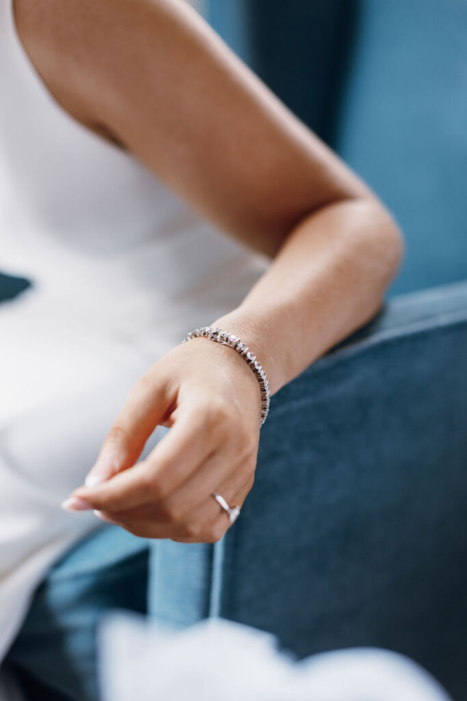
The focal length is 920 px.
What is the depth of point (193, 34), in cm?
65.9
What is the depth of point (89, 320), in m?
0.752
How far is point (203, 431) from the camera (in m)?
0.458
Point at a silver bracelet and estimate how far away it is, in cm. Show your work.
Pixel: (244, 355)
Edge pixels: (208, 326), (269, 402)
Size in pixels = √((269 − 208)² + (402 − 326)²) = 97 px
Physical size ≈ 5.6 cm
Distance from the camera = focal length × physical size / size in pixels = 920 × 5.6 / 97 = 53.1 cm
